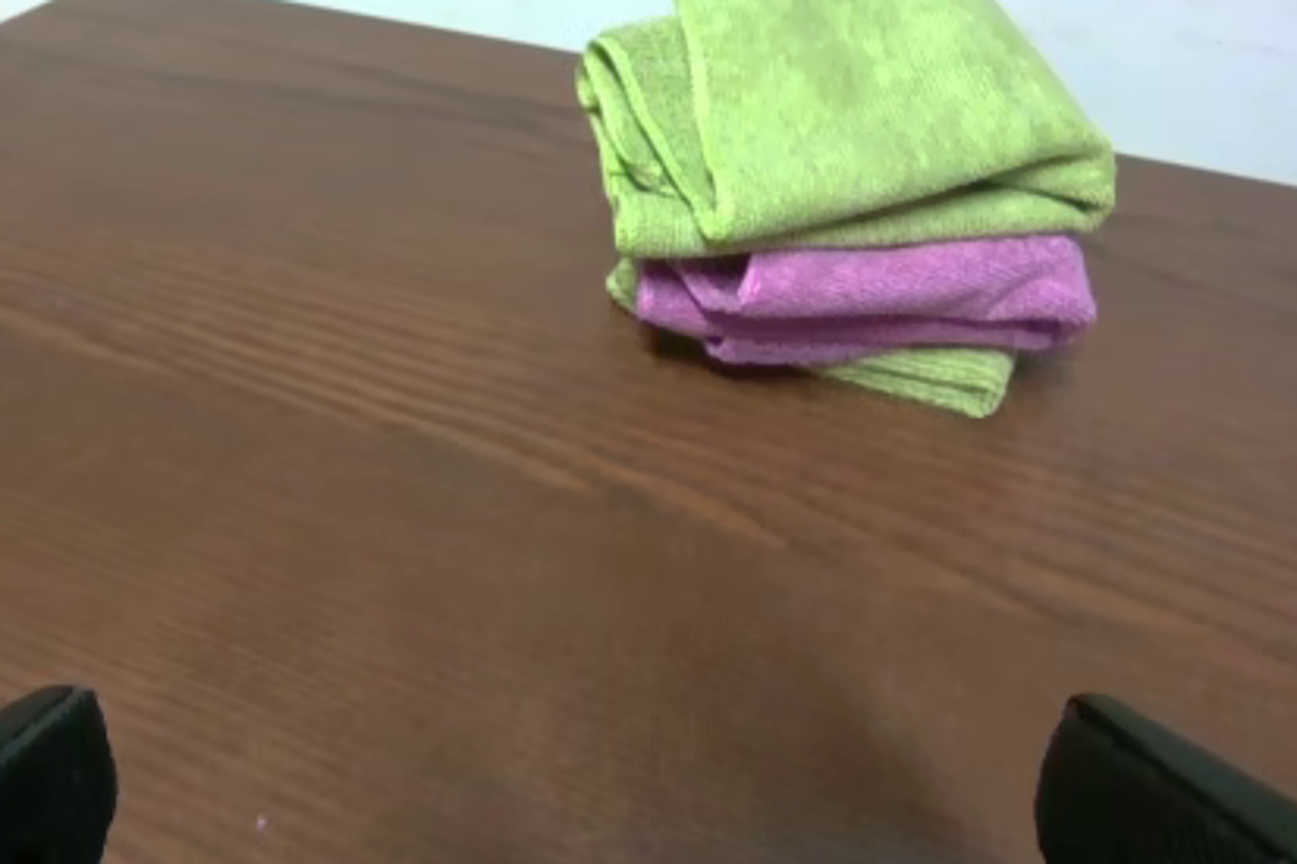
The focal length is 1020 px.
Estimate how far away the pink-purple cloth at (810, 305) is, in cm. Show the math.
Real span ≈ 14.8 cm
Edge pixels: (639, 315), (1087, 291)
Span in the image = √((1087 − 639)² + (315 − 291)²) = 449 px
Distance = focal length × real span / span in the image = 1020 × 14.8 / 449 = 33.6 cm
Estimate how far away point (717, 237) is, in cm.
30.7
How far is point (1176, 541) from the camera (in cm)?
32.7
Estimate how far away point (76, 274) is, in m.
0.416
